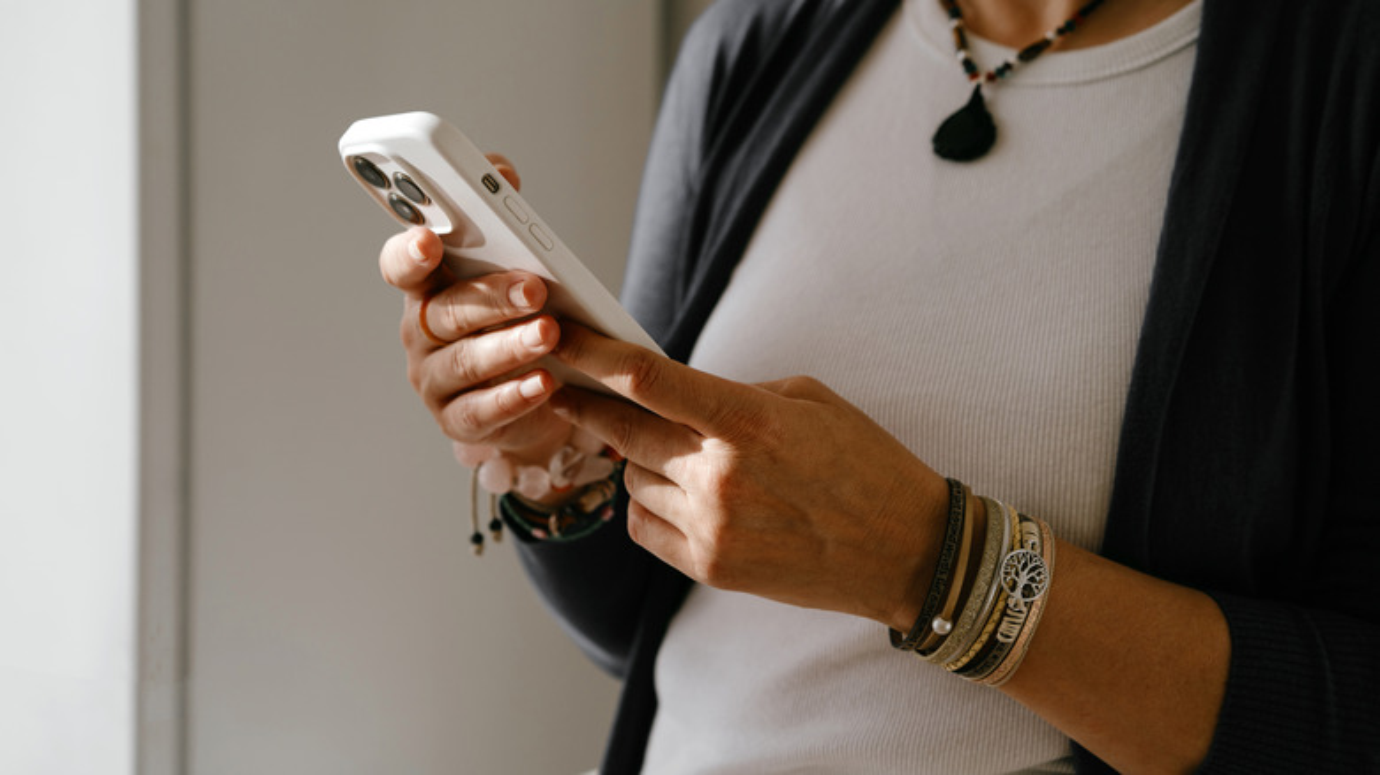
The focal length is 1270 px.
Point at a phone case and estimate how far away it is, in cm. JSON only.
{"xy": [478, 218], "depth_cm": 42.6}
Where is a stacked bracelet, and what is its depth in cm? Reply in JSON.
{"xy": [986, 593], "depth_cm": 47.3}
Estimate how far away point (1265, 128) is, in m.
0.535
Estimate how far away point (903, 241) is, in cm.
58.2
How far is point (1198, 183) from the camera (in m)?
0.527
